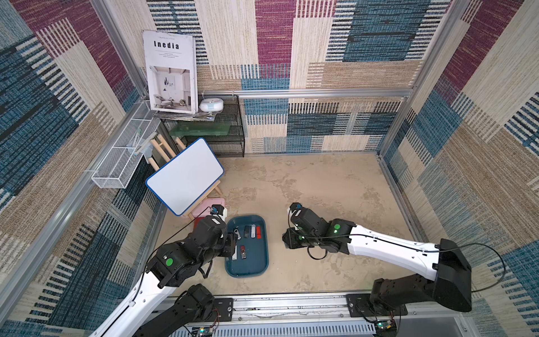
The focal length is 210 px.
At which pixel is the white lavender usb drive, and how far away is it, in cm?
(253, 228), 93.9 cm
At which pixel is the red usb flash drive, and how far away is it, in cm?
(259, 236), 91.1 cm
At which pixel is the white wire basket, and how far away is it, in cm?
(114, 172), 70.9 cm
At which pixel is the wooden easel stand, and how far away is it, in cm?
(168, 151), 83.8 cm
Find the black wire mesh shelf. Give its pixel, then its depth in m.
(225, 137), 1.171 m
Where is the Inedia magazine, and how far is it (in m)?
(171, 58), 0.775 m
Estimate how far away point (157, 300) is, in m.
0.432
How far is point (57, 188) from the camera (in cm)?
56.4
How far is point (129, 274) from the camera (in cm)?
84.2
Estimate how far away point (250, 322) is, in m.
0.729
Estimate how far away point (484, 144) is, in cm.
66.0
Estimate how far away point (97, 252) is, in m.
0.695
